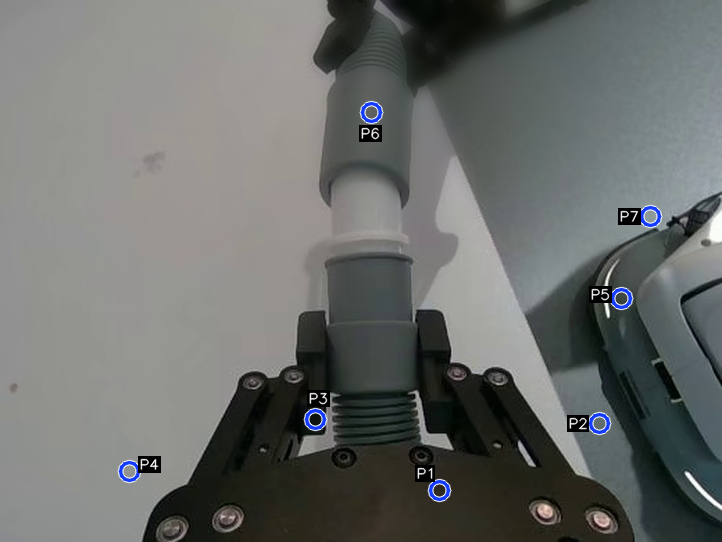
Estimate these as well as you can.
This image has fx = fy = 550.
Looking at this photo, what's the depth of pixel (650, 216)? From the lens, pixel (650, 216) is about 43.1 inches away.
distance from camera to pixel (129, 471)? The distance between the lens and pixel (129, 471) is 11.8 inches.
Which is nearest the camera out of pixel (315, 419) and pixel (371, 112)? Looking at pixel (315, 419) and pixel (371, 112), what sits nearer the lens is pixel (315, 419).
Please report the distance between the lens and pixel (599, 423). Pixel (599, 423) has a depth from the camera of 38.7 inches.
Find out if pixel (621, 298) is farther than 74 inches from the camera no
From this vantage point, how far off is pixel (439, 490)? The estimated depth of pixel (439, 490) from the camera is 4.7 inches.
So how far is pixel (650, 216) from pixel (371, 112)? Pixel (650, 216) and pixel (371, 112) sit about 42.3 inches from each other.
